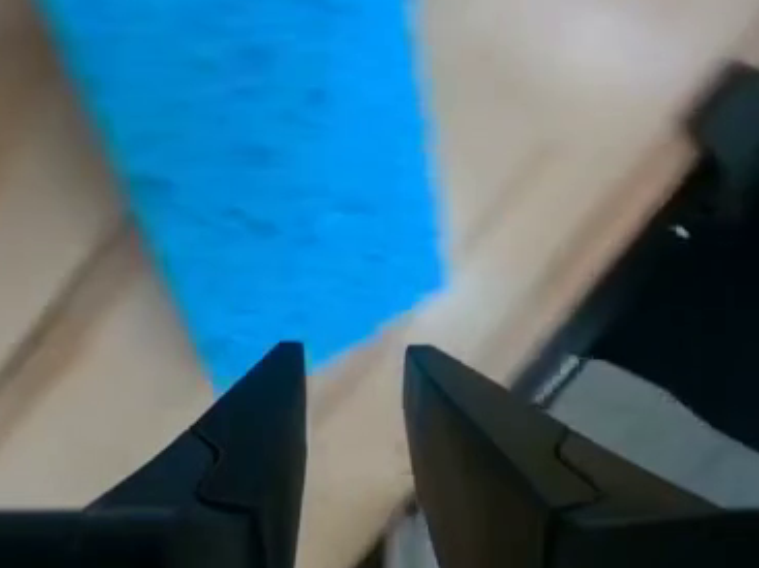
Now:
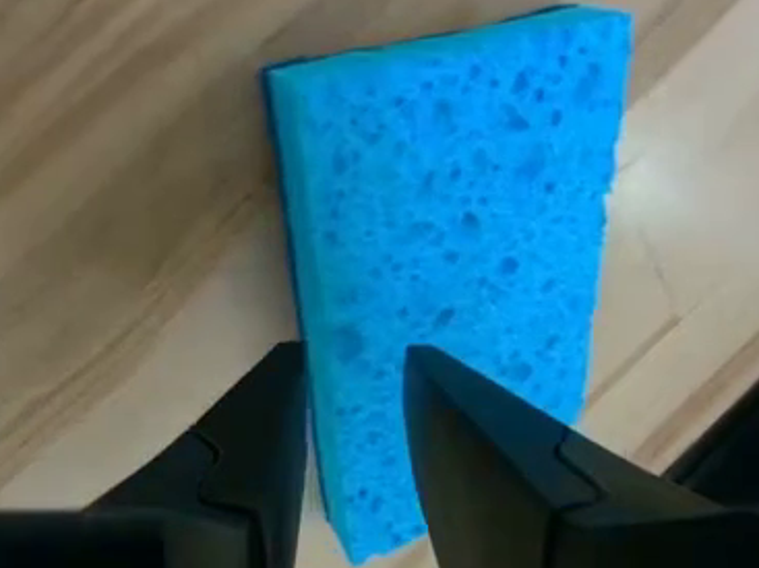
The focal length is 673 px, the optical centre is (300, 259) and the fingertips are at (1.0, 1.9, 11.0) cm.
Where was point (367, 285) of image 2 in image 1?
[168, 129]
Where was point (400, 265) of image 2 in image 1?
[199, 107]
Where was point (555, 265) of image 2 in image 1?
[376, 97]
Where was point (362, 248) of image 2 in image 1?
[152, 93]
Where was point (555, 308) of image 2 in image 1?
[390, 141]
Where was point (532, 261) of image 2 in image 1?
[349, 94]
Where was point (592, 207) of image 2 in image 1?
[405, 30]
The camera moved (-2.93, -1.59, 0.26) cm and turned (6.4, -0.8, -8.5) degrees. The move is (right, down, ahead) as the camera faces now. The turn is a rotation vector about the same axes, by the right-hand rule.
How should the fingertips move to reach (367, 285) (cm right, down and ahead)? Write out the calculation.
In image 1: (168, 129)
Lens distortion: small
With the camera's turn undone = (168, 129) rotated by (-6.4, 0.8, 8.5) degrees = (195, 189)
Disparity in x = 195 - 367 = -172 px
Pixels from centre = 195 - 300 = -105 px
Depth = (focal length × move right - pixels from centre × move ahead) / disparity = (673 × (-2.93) - (-105) × 0.26) / (-172) = (-1971.89 - (-27.3)) / (-172) = -1944.59 / (-172) = 11.3 cm
Right of the camera = (x - centre x) × depth / focal length = (367 - 300) × 11.3 / 673 = 1.1 cm
Down from the camera = (y - centre y) × depth / focal length = (285 - 259) × 11.3 / 673 = 0.4 cm
Offset = (right, down, depth) - fingertips = (1.1, 0.4, 11.3) - (1.0, 1.9, 11.0) = (0.1, -1.5, 0.3) cm
If I closed now, would that point be between the fingertips? maybe
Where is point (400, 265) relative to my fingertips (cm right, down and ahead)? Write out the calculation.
In image 1: (199, 107)
Lens distortion: small
With the camera's turn undone = (199, 107) rotated by (-6.4, 0.8, 8.5) degrees = (228, 172)
Disparity in x = 228 - 400 = -172 px
Pixels from centre = 228 - 300 = -72 px
Depth = (focal length × move right - pixels from centre × move ahead) / disparity = (673 × (-2.93) - (-72) × 0.26) / (-172) = (-1971.89 - (-18.72)) / (-172) = -1953.17 / (-172) = 11.4 cm
Right of the camera = (x - centre x) × depth / focal length = (400 - 300) × 11.4 / 673 = 1.7 cm
Down from the camera = (y - centre y) × depth / focal length = (265 - 259) × 11.4 / 673 = 0.1 cm
Offset = (right, down, depth) - fingertips = (1.7, 0.1, 11.4) - (1.0, 1.9, 11.0) = (0.7, -1.8, 0.4) cm
If I closed now, would that point be between the fingertips? maybe
